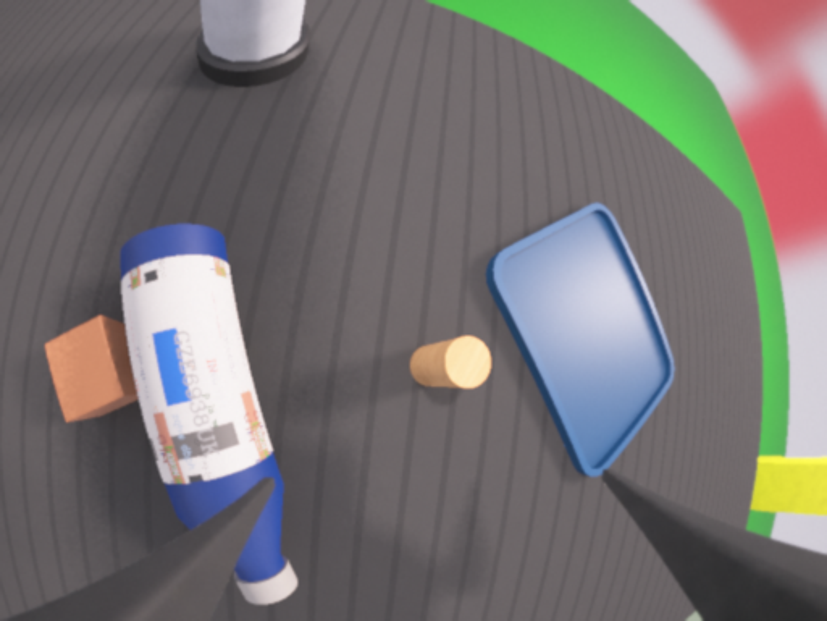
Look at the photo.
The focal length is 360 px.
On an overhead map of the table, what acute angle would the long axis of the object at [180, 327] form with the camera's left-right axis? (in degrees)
74
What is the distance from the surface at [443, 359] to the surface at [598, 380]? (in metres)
0.164
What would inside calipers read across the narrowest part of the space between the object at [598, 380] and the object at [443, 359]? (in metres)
0.051
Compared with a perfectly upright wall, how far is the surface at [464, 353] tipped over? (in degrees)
90
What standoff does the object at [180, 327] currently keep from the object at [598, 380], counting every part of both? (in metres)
0.156
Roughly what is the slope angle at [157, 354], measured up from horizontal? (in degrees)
12
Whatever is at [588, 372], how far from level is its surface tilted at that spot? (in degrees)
0
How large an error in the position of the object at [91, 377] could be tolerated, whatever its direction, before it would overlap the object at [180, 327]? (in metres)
0.006
